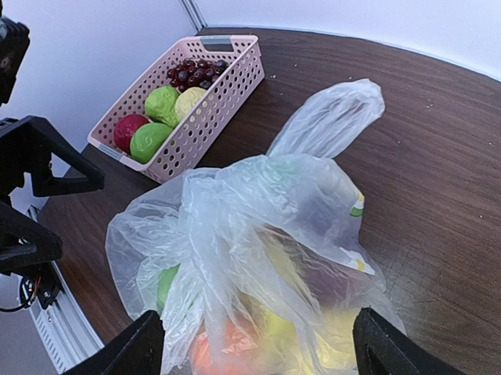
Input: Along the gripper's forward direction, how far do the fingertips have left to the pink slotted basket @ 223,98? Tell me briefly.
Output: Looks like 34.8 centimetres.
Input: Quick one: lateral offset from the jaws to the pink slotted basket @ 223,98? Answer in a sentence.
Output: I'd say 5.0 centimetres left.
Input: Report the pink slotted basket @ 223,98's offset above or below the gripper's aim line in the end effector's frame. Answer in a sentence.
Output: It's 5.4 centimetres up.
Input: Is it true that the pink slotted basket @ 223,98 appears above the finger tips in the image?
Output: Yes.
